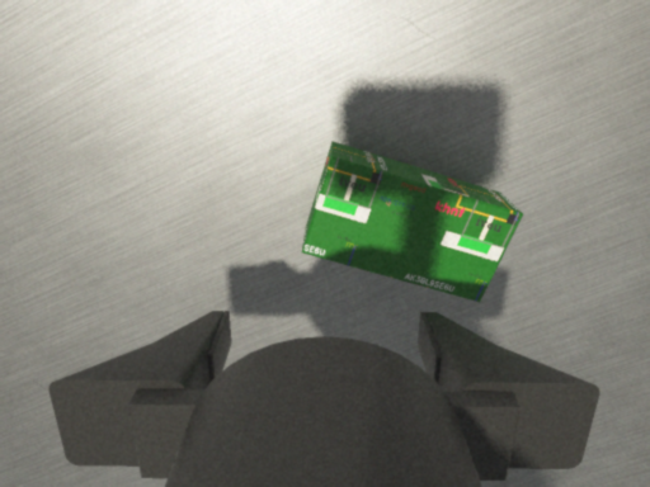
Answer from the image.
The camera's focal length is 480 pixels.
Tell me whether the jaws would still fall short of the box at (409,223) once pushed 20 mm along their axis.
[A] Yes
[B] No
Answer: [A] Yes
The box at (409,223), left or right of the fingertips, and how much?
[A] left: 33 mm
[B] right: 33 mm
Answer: [B] right: 33 mm
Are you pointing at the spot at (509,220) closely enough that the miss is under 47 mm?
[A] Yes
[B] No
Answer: [B] No
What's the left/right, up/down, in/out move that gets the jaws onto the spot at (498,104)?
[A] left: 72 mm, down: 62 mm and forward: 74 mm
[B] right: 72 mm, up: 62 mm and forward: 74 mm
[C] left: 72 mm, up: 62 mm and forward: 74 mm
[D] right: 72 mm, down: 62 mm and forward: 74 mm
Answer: [B] right: 72 mm, up: 62 mm and forward: 74 mm
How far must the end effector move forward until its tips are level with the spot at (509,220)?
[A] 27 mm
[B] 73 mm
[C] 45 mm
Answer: [C] 45 mm
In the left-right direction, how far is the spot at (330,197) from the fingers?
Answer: Right: 2 mm.
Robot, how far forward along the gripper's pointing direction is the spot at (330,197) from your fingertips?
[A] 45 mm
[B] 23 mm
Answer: [A] 45 mm
